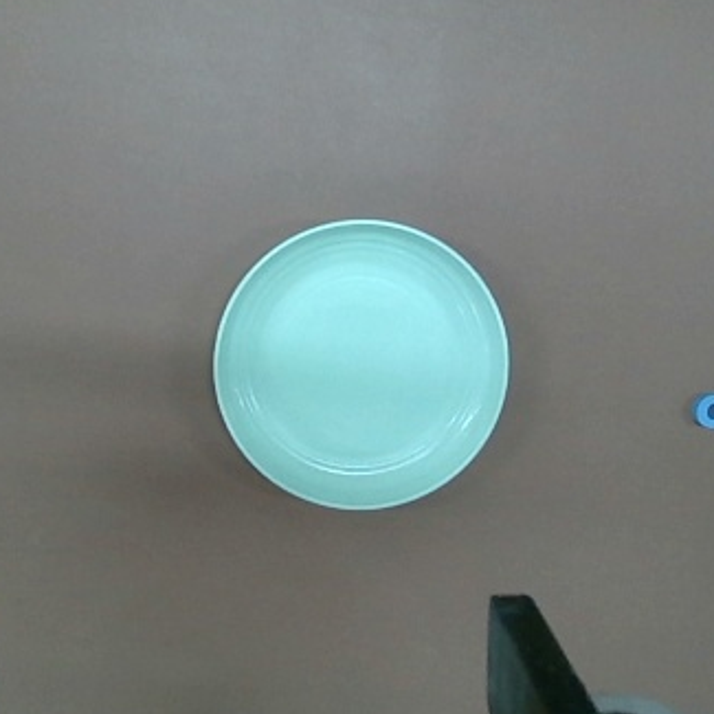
The fingertips would draw level with the green plate at [361, 363] after a forward move of 0.425 meters.
From the hand's current position, the green plate at [361, 363] is to the right.
